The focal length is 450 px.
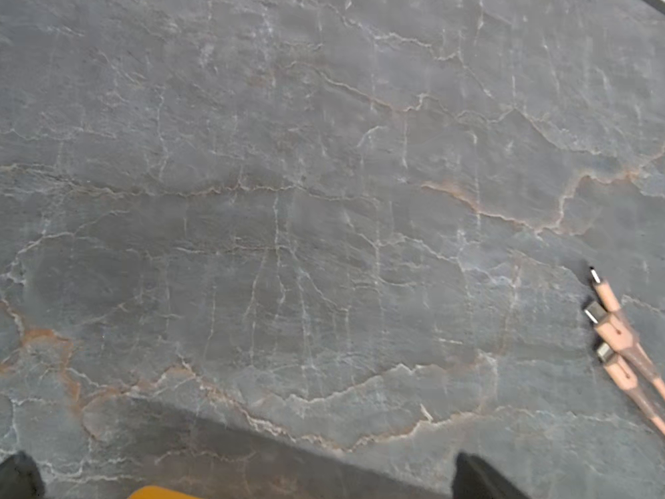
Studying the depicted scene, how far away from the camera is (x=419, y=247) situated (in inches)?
8.22

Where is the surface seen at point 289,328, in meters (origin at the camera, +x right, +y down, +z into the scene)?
(-0.018, 0.028, 0.175)

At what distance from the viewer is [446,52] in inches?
9.20

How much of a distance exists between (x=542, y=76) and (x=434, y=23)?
0.225ft

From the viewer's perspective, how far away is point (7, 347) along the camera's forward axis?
0.13 metres

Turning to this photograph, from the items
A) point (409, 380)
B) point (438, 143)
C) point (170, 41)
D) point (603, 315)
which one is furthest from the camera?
point (603, 315)

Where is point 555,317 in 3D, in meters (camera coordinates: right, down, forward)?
(0.101, 0.029, 0.238)

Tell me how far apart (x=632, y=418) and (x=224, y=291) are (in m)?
0.21

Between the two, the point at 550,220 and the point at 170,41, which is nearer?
the point at 170,41

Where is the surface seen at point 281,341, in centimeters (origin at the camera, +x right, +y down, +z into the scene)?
(-2.1, 3.2, 17.2)

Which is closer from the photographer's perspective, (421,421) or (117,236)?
(117,236)

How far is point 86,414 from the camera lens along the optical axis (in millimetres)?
137

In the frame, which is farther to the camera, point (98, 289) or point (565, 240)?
point (565, 240)

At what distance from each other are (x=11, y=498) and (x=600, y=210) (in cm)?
27.8

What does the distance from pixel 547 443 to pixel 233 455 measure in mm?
142

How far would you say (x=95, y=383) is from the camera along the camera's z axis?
139mm

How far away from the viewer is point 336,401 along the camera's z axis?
18.0cm

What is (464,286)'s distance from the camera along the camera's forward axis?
0.22m

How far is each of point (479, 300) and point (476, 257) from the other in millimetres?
18

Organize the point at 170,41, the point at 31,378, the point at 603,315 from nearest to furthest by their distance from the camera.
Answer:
1. the point at 31,378
2. the point at 170,41
3. the point at 603,315

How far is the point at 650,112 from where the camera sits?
0.30 m

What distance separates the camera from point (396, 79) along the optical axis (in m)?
0.22

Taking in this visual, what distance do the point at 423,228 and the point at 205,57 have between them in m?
0.12
